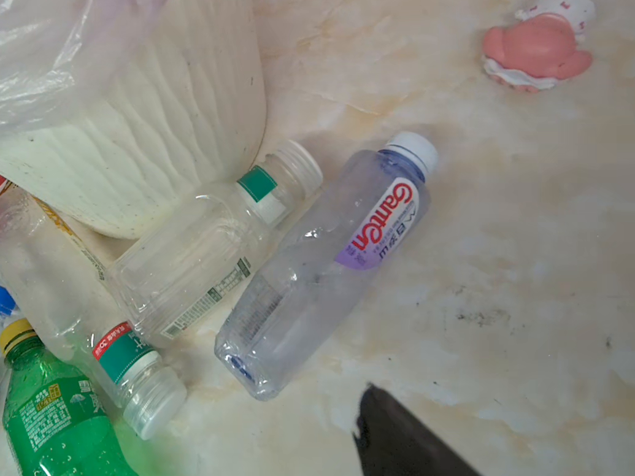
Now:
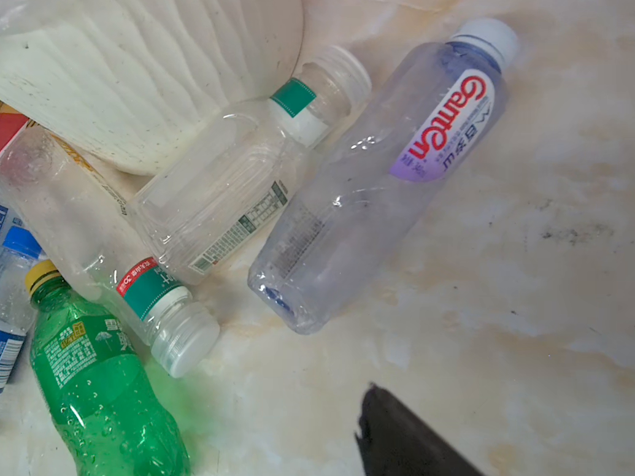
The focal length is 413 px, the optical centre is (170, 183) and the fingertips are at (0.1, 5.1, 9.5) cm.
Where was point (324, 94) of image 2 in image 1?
[283, 183]
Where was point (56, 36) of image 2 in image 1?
[59, 133]
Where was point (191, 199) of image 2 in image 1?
[163, 265]
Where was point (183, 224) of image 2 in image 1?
[157, 293]
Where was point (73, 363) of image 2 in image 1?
[48, 426]
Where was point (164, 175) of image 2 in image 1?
[141, 247]
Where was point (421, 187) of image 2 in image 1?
[362, 272]
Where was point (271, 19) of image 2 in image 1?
[240, 115]
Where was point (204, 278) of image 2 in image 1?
[173, 342]
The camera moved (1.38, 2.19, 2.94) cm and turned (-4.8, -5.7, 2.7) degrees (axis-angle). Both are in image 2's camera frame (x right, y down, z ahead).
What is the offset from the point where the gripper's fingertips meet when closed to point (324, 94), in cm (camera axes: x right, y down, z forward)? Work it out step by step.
In image 1: (283, 183)
Lens distortion: small, but non-square pixels can throw off triangulation
Depth ≈ 25.0 cm
Right of the camera ≈ 9.3 cm
Down from the camera ≈ -5.0 cm
From the fingertips = (right, down, depth) − fingertips = (9.3, -5.0, 25.0) − (0.1, 5.1, 9.5) = (9.2, -10.1, 15.5) cm
Between the fingers? no
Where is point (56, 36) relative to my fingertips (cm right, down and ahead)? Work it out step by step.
In image 1: (59, 133)
Lens distortion: small, but non-square pixels can throw off triangulation
Depth ≈ 18.3 cm
Right of the camera ≈ -5.1 cm
Down from the camera ≈ -6.1 cm
From the fingertips = (right, down, depth) − fingertips = (-5.1, -6.1, 18.3) − (0.1, 5.1, 9.5) = (-5.2, -11.2, 8.8) cm
Between the fingers? no
